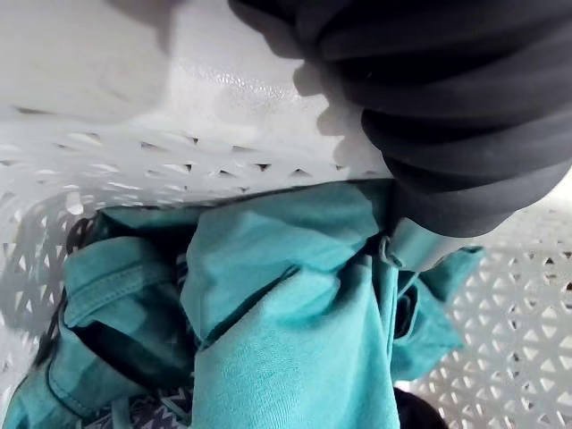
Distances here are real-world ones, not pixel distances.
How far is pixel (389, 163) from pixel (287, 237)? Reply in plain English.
It comes to 4.0cm.

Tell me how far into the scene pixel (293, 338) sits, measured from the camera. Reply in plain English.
It's about 8.7cm away.

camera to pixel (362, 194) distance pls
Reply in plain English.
Somewhere near 9.1cm.

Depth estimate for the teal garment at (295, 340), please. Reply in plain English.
About 8.7cm.

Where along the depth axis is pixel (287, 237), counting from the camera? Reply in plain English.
The camera is 9.2cm from pixel (287, 237).

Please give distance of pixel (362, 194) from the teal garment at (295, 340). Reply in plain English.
Somewhere around 5.3cm.

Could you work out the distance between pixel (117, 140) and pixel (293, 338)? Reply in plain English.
roughly 7.6cm

